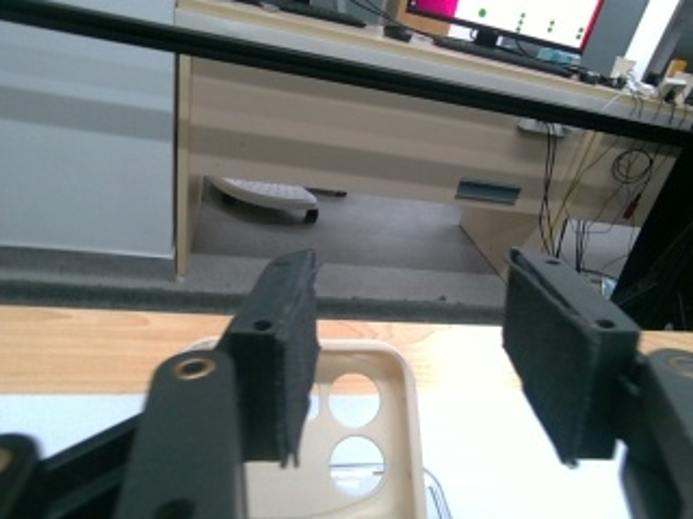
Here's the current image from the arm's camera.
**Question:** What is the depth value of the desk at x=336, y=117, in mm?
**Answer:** 1255

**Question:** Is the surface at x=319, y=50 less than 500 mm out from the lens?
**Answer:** no

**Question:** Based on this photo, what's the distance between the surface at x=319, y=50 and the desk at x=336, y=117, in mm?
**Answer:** 175

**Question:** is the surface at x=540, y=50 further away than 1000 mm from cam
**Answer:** yes

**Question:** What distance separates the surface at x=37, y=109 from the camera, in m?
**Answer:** 1.098

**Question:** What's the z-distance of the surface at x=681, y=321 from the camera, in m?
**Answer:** 1.316

